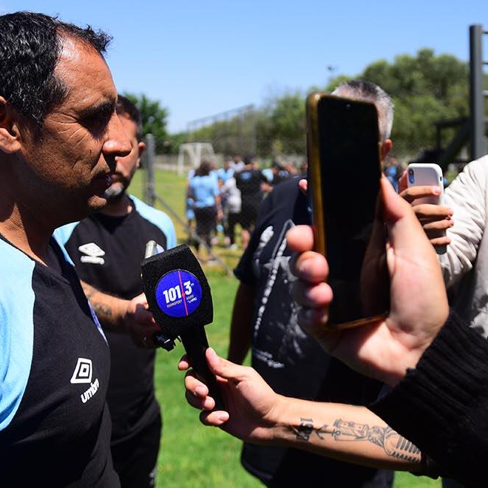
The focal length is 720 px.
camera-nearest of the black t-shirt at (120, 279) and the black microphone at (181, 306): the black microphone
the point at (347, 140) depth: 62 cm
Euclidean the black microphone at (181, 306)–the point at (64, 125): 29 cm
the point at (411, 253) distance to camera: 66 cm
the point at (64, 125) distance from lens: 96 cm
